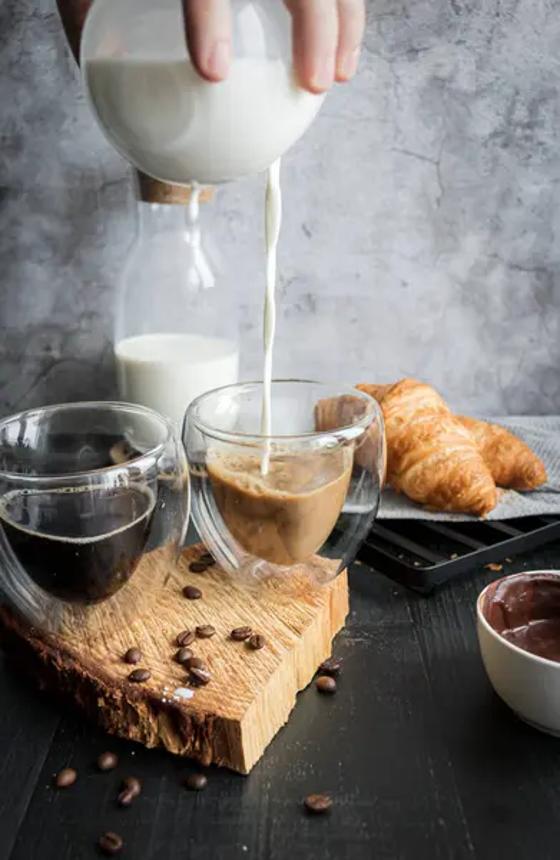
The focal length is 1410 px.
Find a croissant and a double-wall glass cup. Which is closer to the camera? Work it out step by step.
Croissant: at (431, 450), depth ≈ 88.0 cm
Double-wall glass cup: at (285, 476), depth ≈ 71.8 cm
Compare the depths: 71.8 < 88.0
Closer: double-wall glass cup
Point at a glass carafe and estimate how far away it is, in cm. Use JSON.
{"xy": [175, 307], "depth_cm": 92.2}
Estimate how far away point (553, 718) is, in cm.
65.9
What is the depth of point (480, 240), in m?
0.993
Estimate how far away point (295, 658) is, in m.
0.695
